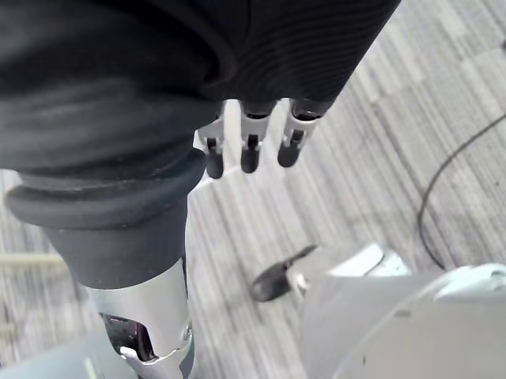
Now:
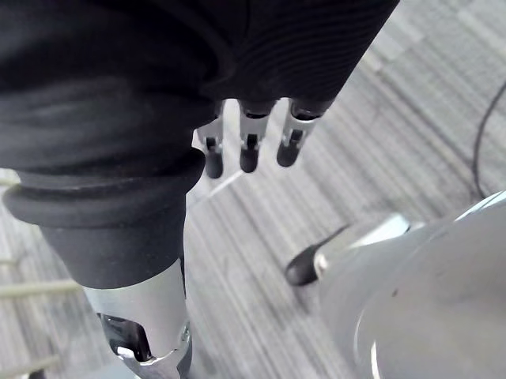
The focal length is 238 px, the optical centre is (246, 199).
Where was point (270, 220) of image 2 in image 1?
[243, 227]
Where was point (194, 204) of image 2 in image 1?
hidden
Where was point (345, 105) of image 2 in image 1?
[336, 129]
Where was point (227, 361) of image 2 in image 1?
hidden
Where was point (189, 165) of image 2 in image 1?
on the gripper
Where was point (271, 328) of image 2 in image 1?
[225, 330]
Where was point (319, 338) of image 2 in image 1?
[267, 347]
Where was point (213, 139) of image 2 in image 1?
on the gripper
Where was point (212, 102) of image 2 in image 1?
on the gripper
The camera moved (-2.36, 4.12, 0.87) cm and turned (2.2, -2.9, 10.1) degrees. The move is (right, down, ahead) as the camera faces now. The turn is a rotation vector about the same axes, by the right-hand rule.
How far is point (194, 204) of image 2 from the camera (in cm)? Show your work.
Match in image 1: hidden, so can't triangulate
Estimated depth ≈ 70.5 cm
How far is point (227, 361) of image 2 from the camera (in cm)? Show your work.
Match in image 1: hidden, so can't triangulate
Estimated depth ≈ 62.2 cm
